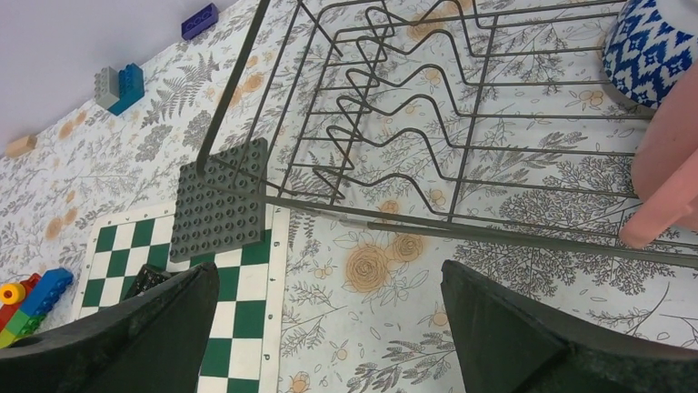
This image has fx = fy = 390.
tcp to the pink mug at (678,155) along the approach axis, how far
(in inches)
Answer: about 2.8 inches
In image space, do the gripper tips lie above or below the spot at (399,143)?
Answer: below
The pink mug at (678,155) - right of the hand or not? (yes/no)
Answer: yes
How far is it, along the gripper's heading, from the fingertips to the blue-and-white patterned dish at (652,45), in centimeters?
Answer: about 16.4 centimeters
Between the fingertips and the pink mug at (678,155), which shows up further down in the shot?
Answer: the fingertips
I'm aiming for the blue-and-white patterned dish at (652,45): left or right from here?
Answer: right
